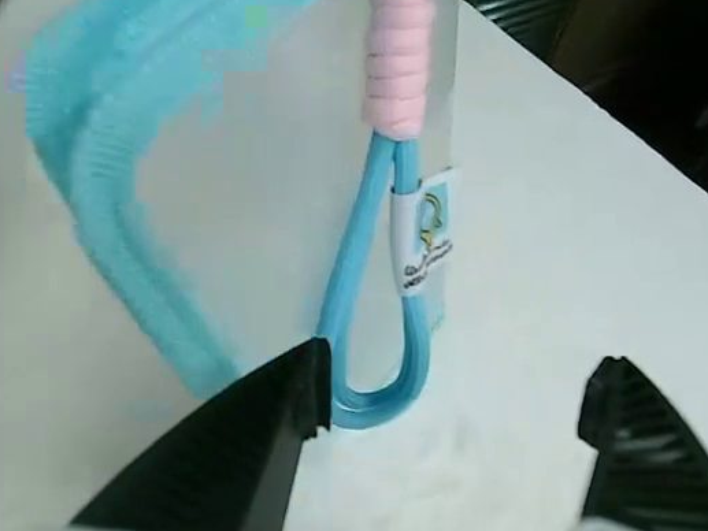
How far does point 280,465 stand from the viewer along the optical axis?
104mm

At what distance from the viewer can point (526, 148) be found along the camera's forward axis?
15.75 inches

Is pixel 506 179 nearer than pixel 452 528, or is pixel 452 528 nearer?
pixel 452 528

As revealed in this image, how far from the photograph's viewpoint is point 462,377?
0.295 meters

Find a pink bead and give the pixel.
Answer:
(397,71)

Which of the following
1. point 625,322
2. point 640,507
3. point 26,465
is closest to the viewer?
point 640,507

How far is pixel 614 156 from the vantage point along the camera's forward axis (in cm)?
41.2

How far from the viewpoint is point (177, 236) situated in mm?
313

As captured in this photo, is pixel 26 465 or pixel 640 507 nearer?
pixel 640 507

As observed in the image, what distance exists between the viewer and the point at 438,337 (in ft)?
1.004

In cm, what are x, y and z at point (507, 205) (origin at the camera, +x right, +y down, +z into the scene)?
(9.1, -3.6, 36.6)

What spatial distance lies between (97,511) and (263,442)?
2.6cm

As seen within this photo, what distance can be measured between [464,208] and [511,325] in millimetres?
78

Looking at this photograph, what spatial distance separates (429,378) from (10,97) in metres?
0.274

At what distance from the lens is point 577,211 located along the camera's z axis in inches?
14.76

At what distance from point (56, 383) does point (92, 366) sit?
0.049 ft

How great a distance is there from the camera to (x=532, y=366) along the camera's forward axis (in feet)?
1.002

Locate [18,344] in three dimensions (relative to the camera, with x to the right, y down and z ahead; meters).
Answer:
(-0.143, 0.034, 0.268)
